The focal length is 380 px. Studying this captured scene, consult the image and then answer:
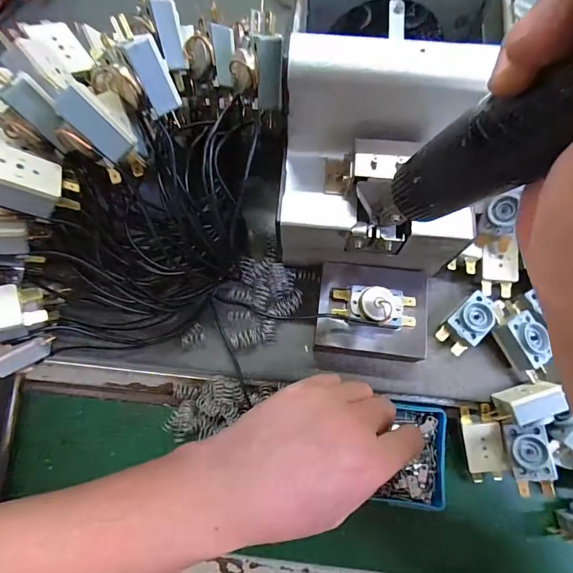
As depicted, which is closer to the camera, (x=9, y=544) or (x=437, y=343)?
(x=9, y=544)

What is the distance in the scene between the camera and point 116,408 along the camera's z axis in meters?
0.326

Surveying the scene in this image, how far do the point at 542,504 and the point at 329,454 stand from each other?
210mm

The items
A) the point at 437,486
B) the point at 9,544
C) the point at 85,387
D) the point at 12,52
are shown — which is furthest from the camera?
the point at 85,387

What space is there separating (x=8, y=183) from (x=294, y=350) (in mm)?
207

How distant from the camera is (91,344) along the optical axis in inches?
11.98

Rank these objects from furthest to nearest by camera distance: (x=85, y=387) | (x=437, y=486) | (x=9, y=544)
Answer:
(x=85, y=387) > (x=437, y=486) > (x=9, y=544)

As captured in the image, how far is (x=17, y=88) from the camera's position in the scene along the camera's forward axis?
7.68 inches

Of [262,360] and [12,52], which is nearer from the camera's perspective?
[12,52]

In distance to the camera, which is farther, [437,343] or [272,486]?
[437,343]

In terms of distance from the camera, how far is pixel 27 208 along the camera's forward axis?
0.198m

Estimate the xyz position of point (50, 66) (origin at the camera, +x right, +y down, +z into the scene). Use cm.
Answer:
(-14.0, -13.0, 22.7)

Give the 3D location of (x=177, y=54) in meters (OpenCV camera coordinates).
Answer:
(-0.069, -0.147, 0.243)

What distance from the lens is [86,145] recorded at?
0.200 metres

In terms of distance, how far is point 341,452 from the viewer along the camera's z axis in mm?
206

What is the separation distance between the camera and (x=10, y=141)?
217 millimetres

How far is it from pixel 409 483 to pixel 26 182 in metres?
0.313

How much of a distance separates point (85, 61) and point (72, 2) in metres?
0.327

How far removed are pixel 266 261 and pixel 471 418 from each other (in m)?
0.202

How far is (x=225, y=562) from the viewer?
28.4 cm

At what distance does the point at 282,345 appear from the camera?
30.2cm

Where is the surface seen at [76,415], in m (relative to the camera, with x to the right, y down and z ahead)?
(-0.177, 0.108, 0.323)

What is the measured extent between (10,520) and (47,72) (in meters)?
0.236
